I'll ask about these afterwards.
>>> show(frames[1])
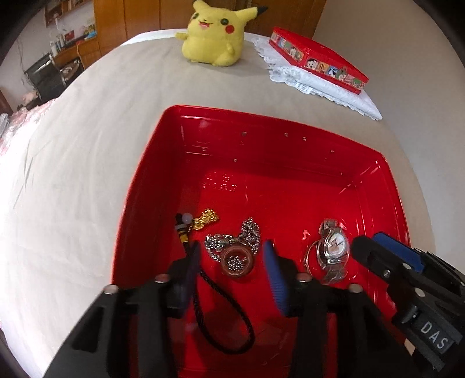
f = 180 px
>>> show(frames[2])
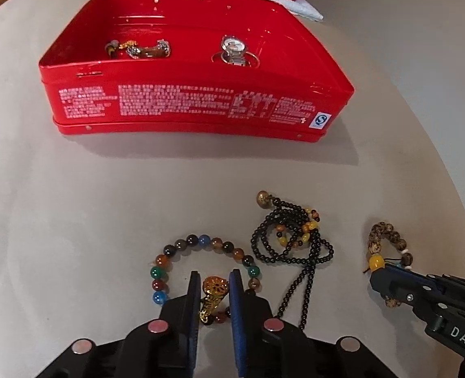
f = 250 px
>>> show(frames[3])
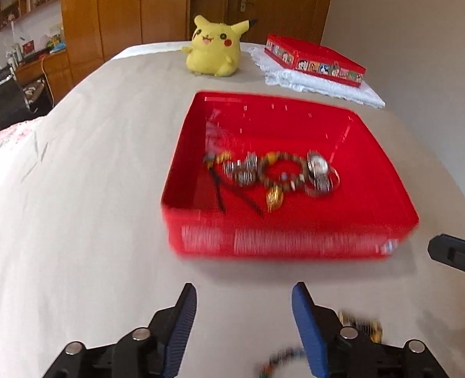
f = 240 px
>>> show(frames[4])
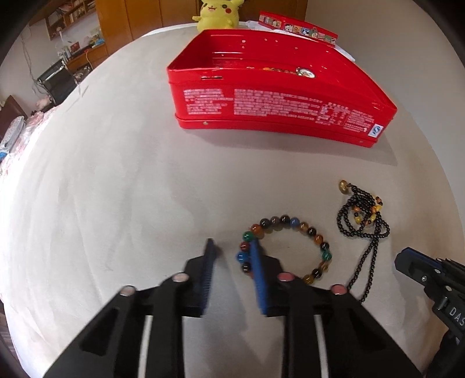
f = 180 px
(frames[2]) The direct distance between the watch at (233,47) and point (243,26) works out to 0.11 m.
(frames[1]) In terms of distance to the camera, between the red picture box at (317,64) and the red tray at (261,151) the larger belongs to the red picture box.
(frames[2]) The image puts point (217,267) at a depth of 0.15 m.
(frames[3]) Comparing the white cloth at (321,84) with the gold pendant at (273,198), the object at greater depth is the white cloth.
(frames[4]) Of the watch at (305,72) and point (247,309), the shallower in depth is point (247,309).
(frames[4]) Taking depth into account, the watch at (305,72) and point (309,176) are 0.19 m apart.
